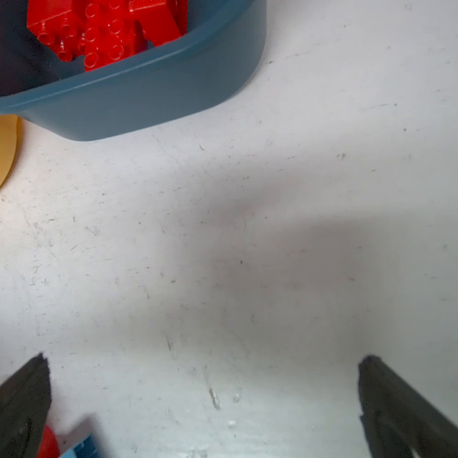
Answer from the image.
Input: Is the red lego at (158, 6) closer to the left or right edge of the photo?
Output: Left
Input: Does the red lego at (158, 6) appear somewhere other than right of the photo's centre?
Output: Yes
